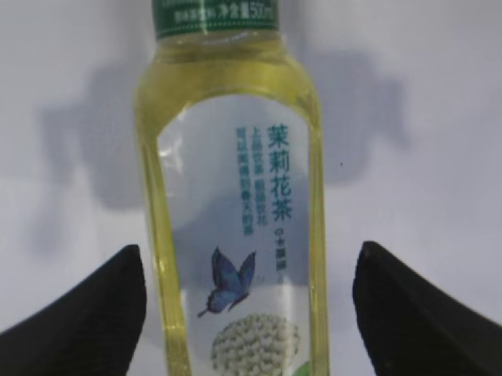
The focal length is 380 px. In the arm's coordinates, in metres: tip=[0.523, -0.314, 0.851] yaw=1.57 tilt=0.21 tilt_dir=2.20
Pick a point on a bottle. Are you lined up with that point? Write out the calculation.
Bottle: pixel (234, 196)
Where the gripper would land: (248, 254)
Offset right in the image ≈ -0.005 m
Offset up in the image ≈ 0.021 m
Image right, in the arm's axes = (cos(yaw), sin(yaw)) = (cos(1.57), sin(1.57)) = (0.001, 1.000)
Image up, in the arm's axes = (-sin(yaw), cos(yaw)) = (-1.000, 0.001)
Move = offset right × image right + offset up × image up = -0.005 × (0.001, 1.000) + 0.021 × (-1.000, 0.001) = (-0.021, -0.005) m
Goal = tip + move = (0.523, -0.314) + (-0.021, -0.005) = (0.502, -0.319) m
Length of the move = √((-0.021)² + (-0.005)²) = 0.022 m
Lined up (within 0.02 m)? 0.022 ≥ 0.02, so no
